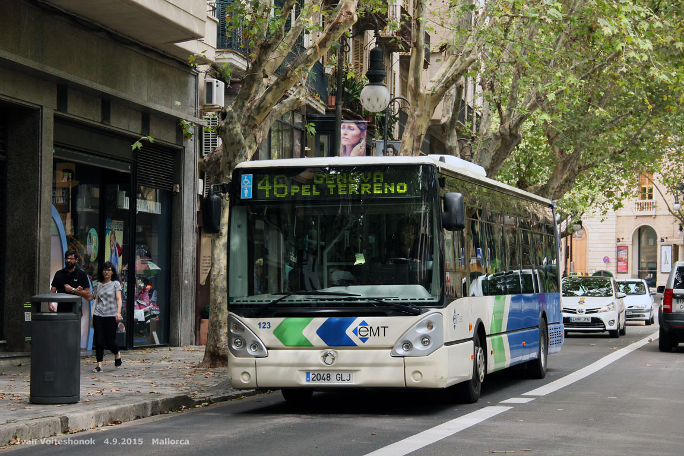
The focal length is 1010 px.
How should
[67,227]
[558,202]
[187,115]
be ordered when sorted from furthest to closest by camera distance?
[558,202], [187,115], [67,227]

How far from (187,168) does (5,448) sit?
1317 centimetres

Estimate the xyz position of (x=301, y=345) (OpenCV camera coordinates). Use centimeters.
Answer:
(-43, 125, 1072)

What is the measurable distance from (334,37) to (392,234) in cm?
526

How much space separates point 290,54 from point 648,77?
9.58 m

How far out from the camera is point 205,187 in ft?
73.2

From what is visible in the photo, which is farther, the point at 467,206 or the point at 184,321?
the point at 184,321

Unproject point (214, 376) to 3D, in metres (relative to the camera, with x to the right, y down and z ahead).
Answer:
(-1.82, 2.12, 14.48)

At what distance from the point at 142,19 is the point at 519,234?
24.2 ft

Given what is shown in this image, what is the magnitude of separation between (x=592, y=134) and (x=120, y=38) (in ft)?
62.6

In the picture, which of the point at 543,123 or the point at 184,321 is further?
the point at 543,123

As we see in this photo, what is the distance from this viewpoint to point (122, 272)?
1945 cm

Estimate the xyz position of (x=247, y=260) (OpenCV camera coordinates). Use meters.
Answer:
(-1.03, 0.35, 11.06)

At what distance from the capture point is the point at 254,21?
1482 cm

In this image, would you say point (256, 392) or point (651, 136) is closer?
point (256, 392)

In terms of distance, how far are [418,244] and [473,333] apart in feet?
5.63

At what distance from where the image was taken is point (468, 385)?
1170 cm

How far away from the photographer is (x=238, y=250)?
11148 mm

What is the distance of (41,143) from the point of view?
16.1 metres

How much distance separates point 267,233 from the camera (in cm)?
1109

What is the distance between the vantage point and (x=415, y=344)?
414 inches

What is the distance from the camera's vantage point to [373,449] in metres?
8.29

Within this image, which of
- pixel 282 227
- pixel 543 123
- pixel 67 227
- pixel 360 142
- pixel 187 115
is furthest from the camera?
pixel 543 123
